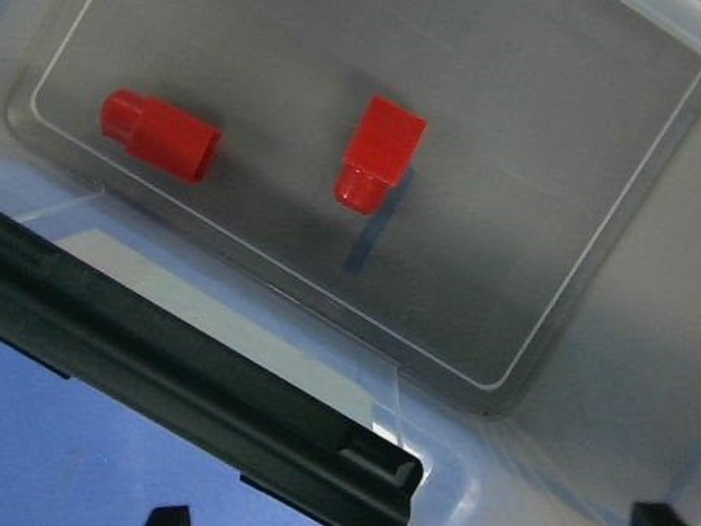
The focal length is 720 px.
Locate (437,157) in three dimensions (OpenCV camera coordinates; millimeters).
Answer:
(49, -59, 400)

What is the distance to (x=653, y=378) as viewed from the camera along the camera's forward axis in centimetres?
41.9

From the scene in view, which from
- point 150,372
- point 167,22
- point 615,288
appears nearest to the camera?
point 150,372

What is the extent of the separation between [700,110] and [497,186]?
12.3 cm

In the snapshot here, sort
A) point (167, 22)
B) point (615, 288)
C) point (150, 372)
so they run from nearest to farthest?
point (150, 372) → point (167, 22) → point (615, 288)

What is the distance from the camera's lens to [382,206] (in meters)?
0.401

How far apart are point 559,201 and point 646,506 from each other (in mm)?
282

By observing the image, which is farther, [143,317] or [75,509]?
[75,509]

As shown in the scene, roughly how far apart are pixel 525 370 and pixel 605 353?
0.159ft

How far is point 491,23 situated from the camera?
0.392 meters

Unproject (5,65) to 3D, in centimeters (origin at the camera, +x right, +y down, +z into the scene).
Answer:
(-18.5, -10.6, 38.5)

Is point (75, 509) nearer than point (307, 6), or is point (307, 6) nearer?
point (307, 6)

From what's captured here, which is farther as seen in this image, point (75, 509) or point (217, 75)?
point (75, 509)

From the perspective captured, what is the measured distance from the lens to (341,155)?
0.397 meters

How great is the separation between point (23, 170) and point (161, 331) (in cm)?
17.4

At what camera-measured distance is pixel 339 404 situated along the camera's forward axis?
0.949 feet

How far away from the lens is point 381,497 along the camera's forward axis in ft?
0.795

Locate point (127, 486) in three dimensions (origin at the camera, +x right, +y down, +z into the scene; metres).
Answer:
(-0.128, 0.129, 0.416)

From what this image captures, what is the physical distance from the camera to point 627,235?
16.10 inches

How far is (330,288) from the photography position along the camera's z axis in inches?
15.95

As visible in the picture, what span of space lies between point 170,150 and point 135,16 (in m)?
0.084

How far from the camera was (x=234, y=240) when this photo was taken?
39.9cm

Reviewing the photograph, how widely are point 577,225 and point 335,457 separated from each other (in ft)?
0.752
